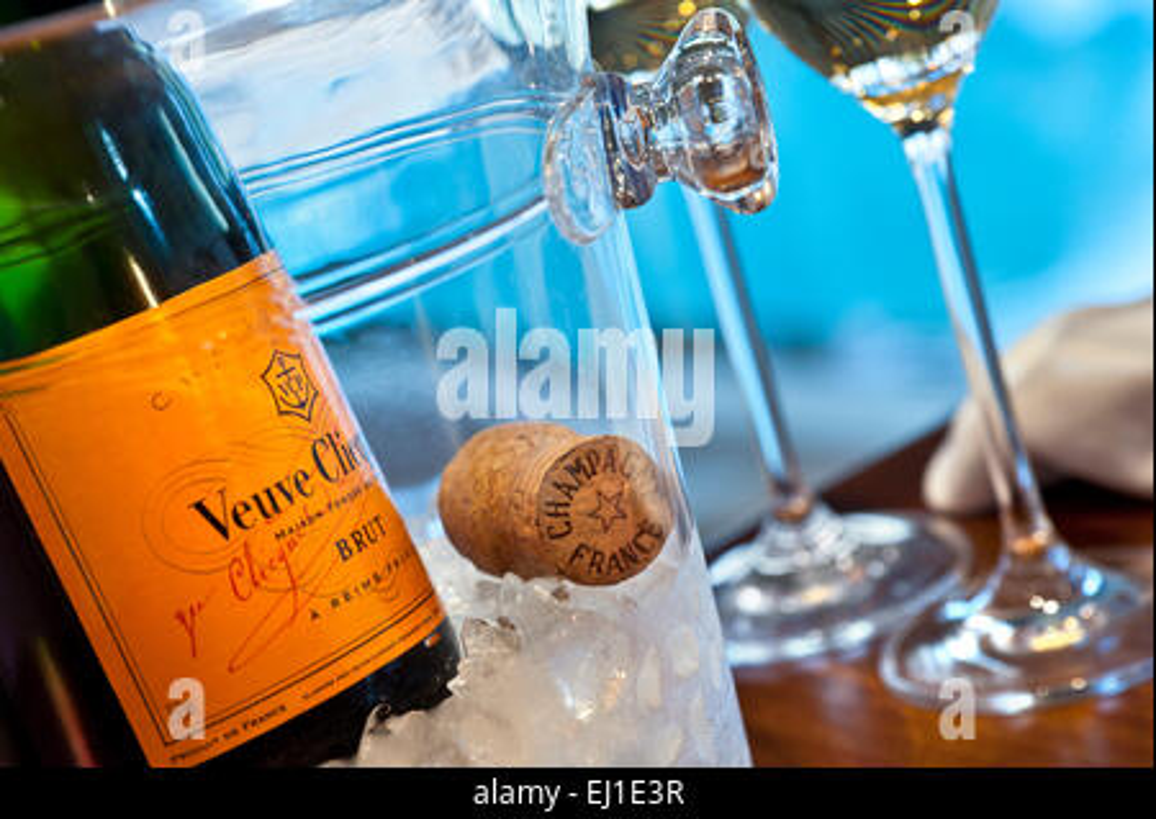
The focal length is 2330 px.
Estimate the champagne cork's real width, not how big it looks in the image. Measure in inches.
Answer:
1 in wide.
Can you tell how far the glass base at (831, 581) is from the camera? Measure in inches.
Answer:
Looks like 24 in.
What would a ruler say the glass stem at (977, 350) is, lengthwise? Measure in inches.
Answer:
Estimated 4 in.
Please tell me how long the glass base at (831, 581) is. Measure in inches.
Answer:
It's 3 in long.
Depth estimate for the champagne cork, please. Measure in inches.
Answer:
16 in from the camera.
How far off is the glass stem at (977, 350) from whoever took this picture? Measure in inches.
Answer:
20 in or so.
Now find how far the glass base at (831, 581) is from the glass stem at (977, 350). Measure in inches.
Answer:
They're about 5 in apart.
